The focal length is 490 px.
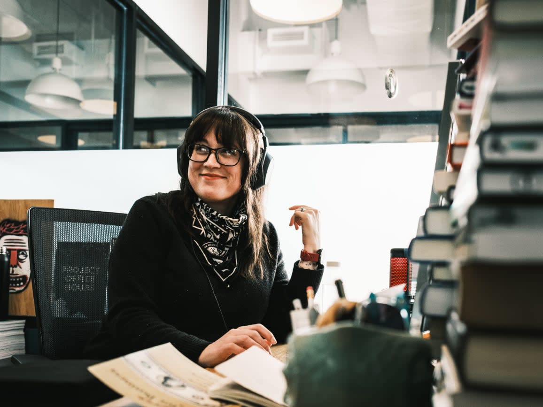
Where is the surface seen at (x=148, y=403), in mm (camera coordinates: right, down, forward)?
(-120, 196, 474)

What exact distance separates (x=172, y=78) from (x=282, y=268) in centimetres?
182

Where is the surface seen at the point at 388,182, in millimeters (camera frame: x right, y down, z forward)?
(533, -94, 2227)

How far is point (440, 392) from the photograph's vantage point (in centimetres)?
47

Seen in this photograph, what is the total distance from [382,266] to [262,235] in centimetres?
73

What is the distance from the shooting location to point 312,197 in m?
2.30

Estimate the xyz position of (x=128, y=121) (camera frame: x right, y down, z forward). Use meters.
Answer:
(-0.80, -0.46, 2.73)

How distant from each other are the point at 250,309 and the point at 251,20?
165cm

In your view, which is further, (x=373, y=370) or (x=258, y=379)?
(x=258, y=379)

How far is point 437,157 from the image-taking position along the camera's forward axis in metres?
1.50

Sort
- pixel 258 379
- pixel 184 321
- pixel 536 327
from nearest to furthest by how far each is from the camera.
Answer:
pixel 536 327 < pixel 258 379 < pixel 184 321

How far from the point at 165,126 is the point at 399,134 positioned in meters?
1.31

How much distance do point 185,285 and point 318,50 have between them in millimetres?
1568

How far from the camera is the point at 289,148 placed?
2343 millimetres

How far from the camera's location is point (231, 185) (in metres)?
1.55

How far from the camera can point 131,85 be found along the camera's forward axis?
9.07 ft

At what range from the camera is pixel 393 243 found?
2175 millimetres

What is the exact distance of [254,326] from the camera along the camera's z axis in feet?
3.36

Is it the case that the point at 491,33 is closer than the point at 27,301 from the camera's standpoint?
Yes

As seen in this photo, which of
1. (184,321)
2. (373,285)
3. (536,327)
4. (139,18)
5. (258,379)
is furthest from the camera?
(139,18)

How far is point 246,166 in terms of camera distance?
156 centimetres

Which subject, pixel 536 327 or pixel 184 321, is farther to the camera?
pixel 184 321

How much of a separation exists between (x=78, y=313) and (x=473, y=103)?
134 centimetres
